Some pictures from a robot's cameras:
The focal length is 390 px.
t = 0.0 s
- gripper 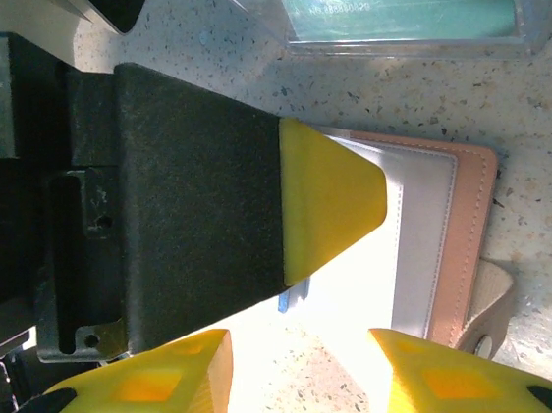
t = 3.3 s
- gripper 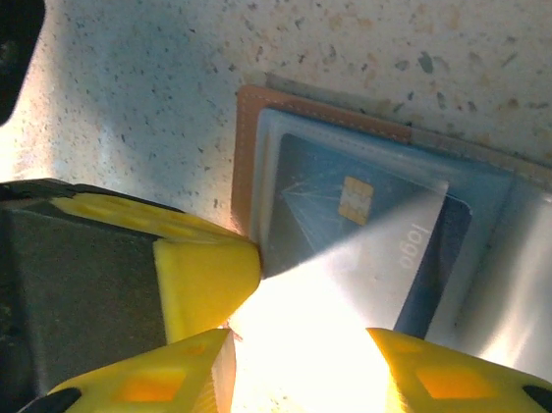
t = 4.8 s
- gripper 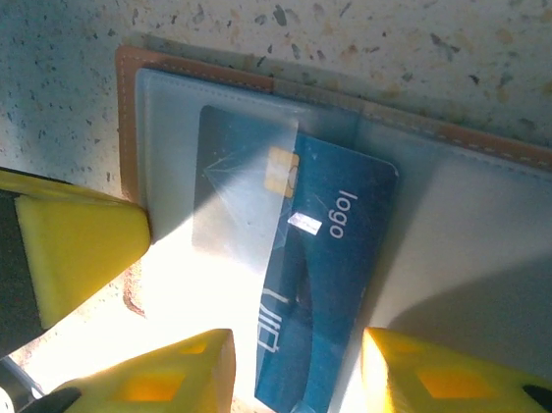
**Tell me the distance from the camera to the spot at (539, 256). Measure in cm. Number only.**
7.7

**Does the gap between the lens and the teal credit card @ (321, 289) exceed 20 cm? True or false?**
false

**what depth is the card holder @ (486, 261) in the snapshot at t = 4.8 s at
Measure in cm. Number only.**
8.4

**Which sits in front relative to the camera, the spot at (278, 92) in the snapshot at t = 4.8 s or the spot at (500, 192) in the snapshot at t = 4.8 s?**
spot at (500, 192) in the snapshot at t = 4.8 s

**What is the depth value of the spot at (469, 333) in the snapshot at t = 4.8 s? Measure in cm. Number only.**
9.0

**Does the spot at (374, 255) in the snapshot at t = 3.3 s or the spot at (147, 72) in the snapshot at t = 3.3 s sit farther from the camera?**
spot at (147, 72) in the snapshot at t = 3.3 s

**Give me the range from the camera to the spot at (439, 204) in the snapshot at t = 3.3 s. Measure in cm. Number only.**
8.1

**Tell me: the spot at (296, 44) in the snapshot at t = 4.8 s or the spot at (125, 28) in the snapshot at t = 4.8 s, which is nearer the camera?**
spot at (296, 44) in the snapshot at t = 4.8 s

